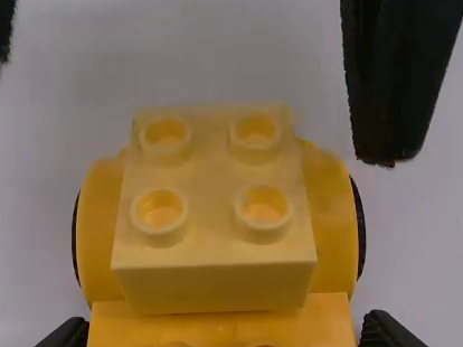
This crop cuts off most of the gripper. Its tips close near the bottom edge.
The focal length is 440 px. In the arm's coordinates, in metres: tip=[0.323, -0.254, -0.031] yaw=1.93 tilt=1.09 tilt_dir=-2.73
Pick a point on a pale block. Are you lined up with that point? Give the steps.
Pale block: at (215, 284)
Where the gripper would land if it went straight down: (226, 340)
Offset right in the picture: about 0.001 m
Offset up in the picture: about 0.000 m
Picture right, in the arm's axes = (cos(yaw), sin(yaw)) = (cos(1.93), sin(1.93)) = (-0.352, 0.936)
Picture up, in the arm's axes = (-sin(yaw), cos(yaw)) = (-0.936, -0.352)
Move = offset right * picture right + offset up * picture up = 0.001 * (-0.352, 0.936) + 0.000 * (-0.936, -0.352) = (0.000, 0.001) m
Target = tip + move = (0.323, -0.254) + (0.000, 0.001) = (0.323, -0.253) m
Distance to move = sqrt(0.000^2 + 0.001^2) = 0.001 m
Lined up (within 0.02 m)? 0.001 < 0.02, so yes
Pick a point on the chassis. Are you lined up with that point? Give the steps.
Chassis: at (215, 330)
Where the gripper would land if it went straight down: (226, 340)
Offset right in the picture: about 0.000 m
Offset up in the picture: about -0.004 m
Picture right, in the arm's axes = (cos(yaw), sin(yaw)) = (cos(1.93), sin(1.93)) = (-0.352, 0.936)
Picture up, in the arm's axes = (-sin(yaw), cos(yaw)) = (-0.936, -0.352)
Move = offset right * picture right + offset up * picture up = 0.000 * (-0.352, 0.936) + (-0.004) * (-0.936, -0.352) = (0.004, 0.001) m
Target = tip + move = (0.323, -0.254) + (0.004, 0.001) = (0.327, -0.253) m
Distance to move = sqrt(0.004^2 + 0.001^2) = 0.004 m
Lined up (within 0.02 m)? 0.004 < 0.02, so yes
